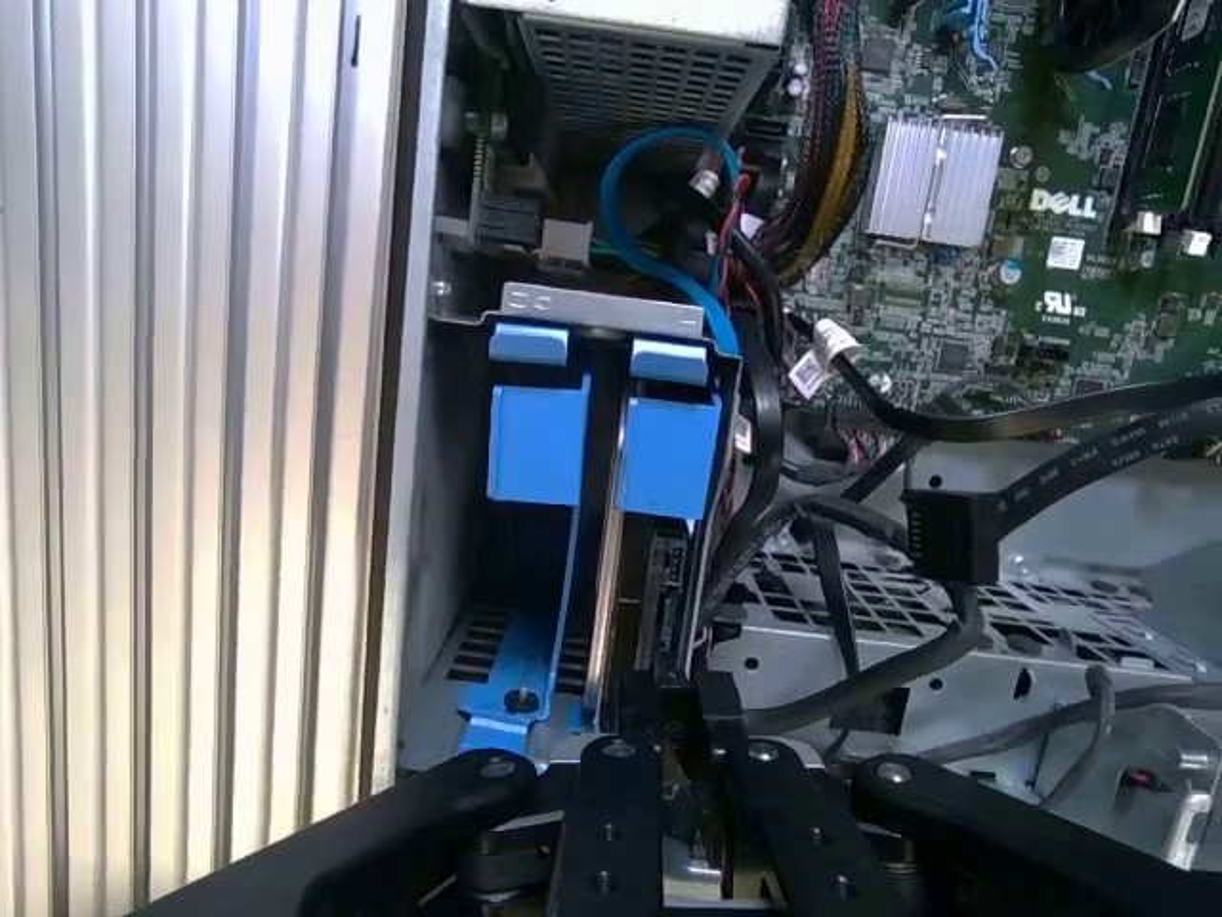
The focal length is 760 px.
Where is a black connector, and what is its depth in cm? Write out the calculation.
Position in the image: (951, 526)
Opposite edges: (909, 536), (999, 536)
Size in pixels = 999 - 909 = 90 px
Actual size ≈ 1.4 cm
Distance = focal length * actual size / size in pixels = 760 * 1.4 / 90 = 11.8 cm
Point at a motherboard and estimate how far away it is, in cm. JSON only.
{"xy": [1089, 287], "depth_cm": 29.3}
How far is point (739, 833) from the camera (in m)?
0.103
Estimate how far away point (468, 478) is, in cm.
23.4
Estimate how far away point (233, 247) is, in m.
0.309
